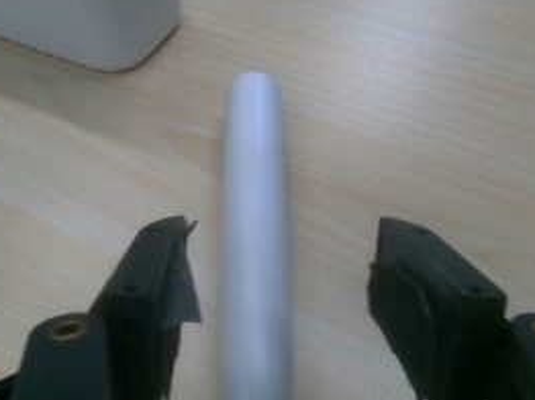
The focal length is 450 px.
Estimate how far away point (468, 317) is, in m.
0.069
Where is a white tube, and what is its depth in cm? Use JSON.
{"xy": [254, 272], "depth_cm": 15.4}
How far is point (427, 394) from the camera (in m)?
0.077
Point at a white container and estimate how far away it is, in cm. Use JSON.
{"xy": [64, 11], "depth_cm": 20.5}
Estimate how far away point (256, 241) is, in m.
0.161
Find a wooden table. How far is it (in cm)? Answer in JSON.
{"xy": [503, 98], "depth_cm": 21.8}
